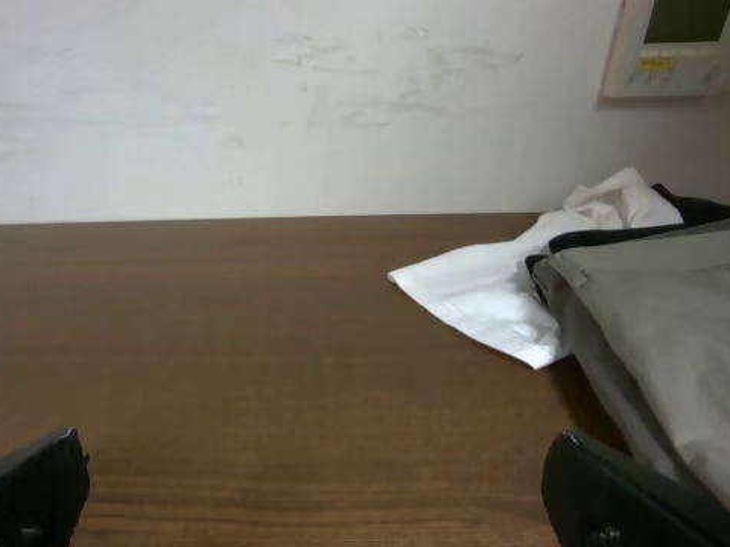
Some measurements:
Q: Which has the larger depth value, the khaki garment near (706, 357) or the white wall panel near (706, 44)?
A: the white wall panel
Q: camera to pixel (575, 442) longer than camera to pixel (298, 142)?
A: no
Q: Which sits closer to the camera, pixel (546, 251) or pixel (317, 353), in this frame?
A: pixel (317, 353)
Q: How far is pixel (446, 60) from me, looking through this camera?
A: 56.3 cm
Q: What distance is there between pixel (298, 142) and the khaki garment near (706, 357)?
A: 44.4 cm
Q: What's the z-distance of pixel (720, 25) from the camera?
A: 57.6 cm
